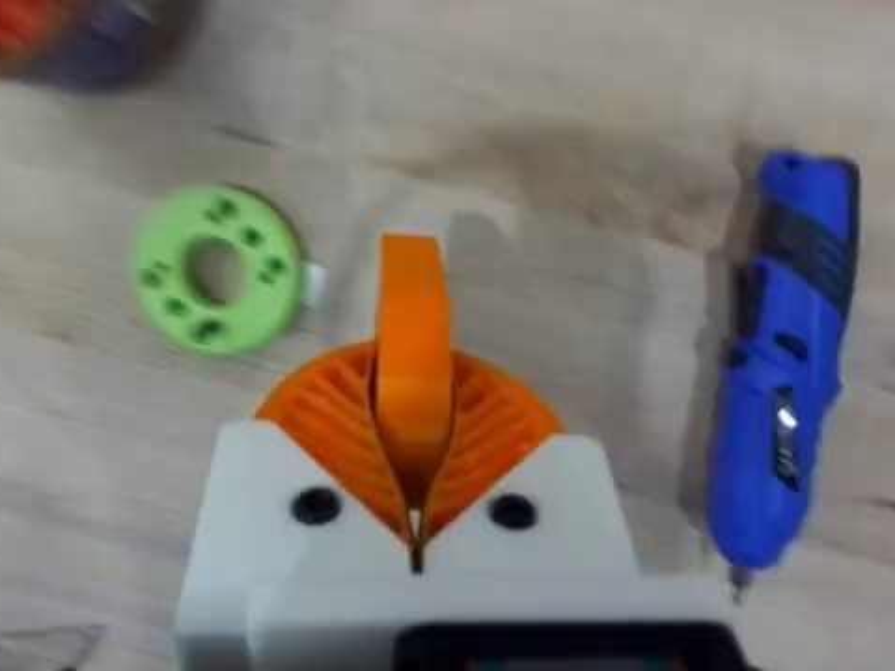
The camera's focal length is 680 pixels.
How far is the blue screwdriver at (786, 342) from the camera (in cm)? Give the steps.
Actual size: about 20.7 cm
Endpoints: (754, 571), (813, 156)
Size in pixels = sqrt((813 - 754)^2 + (571 - 156)^2) = 419 px
Depth = focal length * actual size / size in pixels = 680 * 20.7 / 419 = 33.6 cm
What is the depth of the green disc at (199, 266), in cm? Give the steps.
Actual size: about 8.9 cm
Endpoints: (135, 255), (300, 285)
Size in pixels = sqrt((300 - 135)^2 + (285 - 255)^2) = 168 px
Depth = focal length * actual size / size in pixels = 680 * 8.9 / 168 = 36.0 cm
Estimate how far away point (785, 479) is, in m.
0.333
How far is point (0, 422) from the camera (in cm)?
40.5
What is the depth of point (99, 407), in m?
0.398
